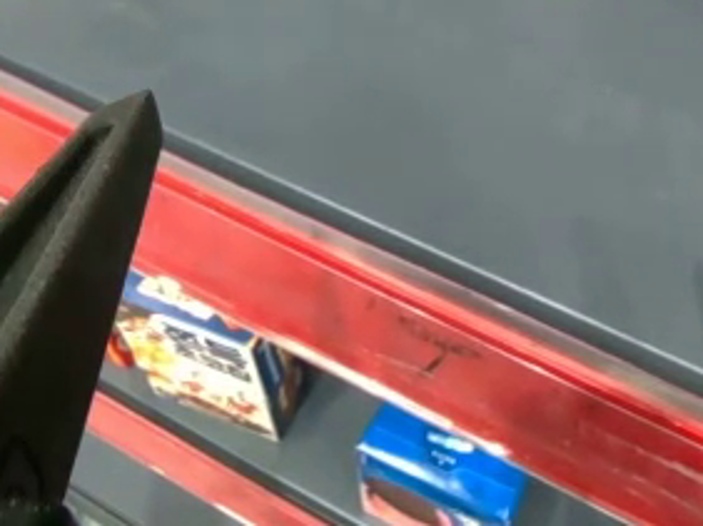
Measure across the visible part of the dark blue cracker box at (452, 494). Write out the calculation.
Actual size: about 9.2 cm
Edges: (360, 446), (510, 525)
Apparent size = sqrt((510 - 360)^2 + (525 - 446)^2) = 170 px
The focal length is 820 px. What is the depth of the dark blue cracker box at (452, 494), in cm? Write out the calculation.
Depth = focal length * actual size / apparent size = 820 * 9.2 / 170 = 44.4 cm
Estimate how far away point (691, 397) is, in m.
0.22
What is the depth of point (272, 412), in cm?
54.4
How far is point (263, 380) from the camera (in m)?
0.52
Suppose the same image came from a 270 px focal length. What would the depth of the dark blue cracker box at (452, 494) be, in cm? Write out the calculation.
Depth = focal length * actual size / apparent size = 270 * 9.2 / 170 = 14.6 cm
